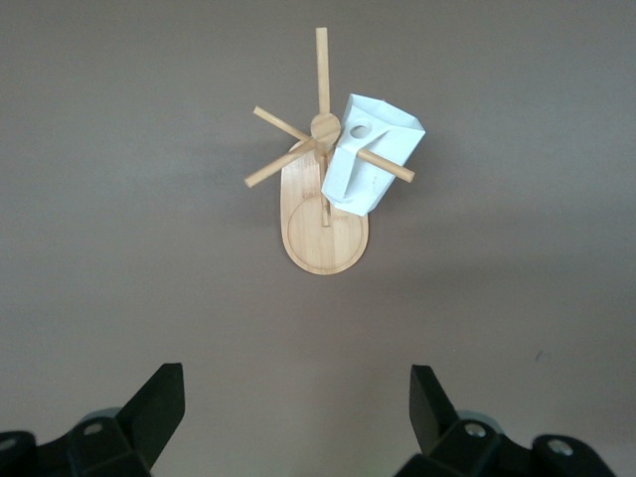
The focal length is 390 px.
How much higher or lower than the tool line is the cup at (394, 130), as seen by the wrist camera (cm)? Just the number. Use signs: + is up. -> 14.7
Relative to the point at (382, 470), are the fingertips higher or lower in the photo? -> Higher.
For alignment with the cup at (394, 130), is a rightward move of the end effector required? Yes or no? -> Yes.
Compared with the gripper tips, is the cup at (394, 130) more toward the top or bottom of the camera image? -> Top.
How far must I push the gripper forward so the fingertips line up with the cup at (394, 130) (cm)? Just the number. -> 19.9
